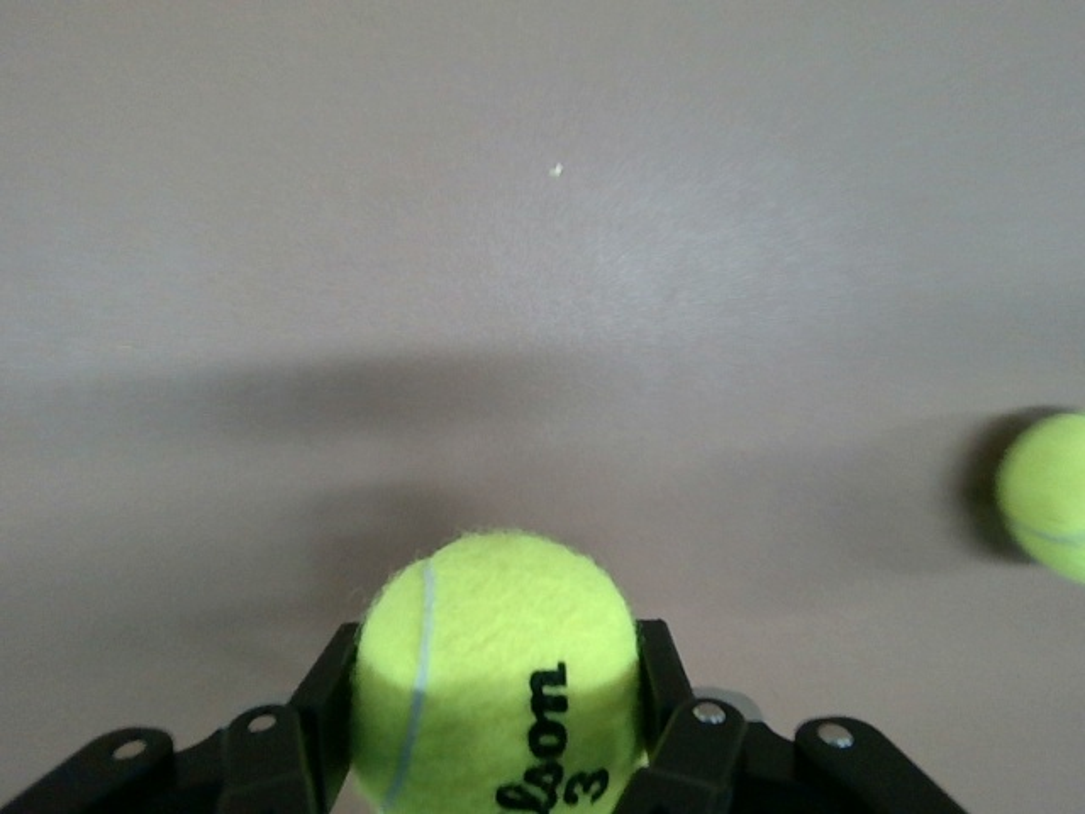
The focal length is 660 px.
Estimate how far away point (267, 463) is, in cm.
26.5
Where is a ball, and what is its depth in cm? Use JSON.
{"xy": [495, 679], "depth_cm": 11.5}
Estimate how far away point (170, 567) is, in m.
0.270
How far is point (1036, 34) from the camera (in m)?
0.252
